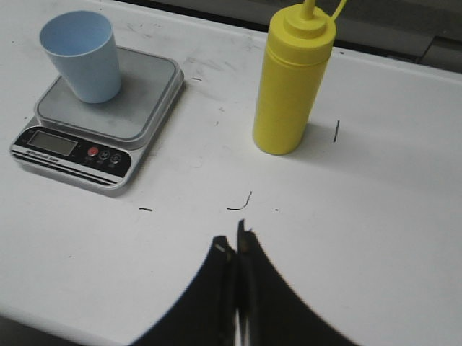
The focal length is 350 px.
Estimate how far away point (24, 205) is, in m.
0.397
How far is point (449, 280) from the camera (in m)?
0.368
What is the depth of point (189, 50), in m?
0.549
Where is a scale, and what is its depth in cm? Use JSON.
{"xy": [101, 122], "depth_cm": 41.9}
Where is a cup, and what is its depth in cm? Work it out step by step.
Pixel: (79, 55)
Edges: (58, 72), (114, 40)
Size in the image = sqrt((114 - 58)^2 + (72 - 40)^2) = 64 px
True size: about 6.8 cm
Distance = focal length * true size / size in the image = 350 * 6.8 / 64 = 37.2 cm
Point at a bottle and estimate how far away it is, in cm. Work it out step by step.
Pixel: (292, 83)
Edges: (263, 63), (321, 81)
Size in the image = sqrt((321 - 263)^2 + (81 - 63)^2) = 61 px
True size: about 6.1 cm
Distance = focal length * true size / size in the image = 350 * 6.1 / 61 = 35.0 cm
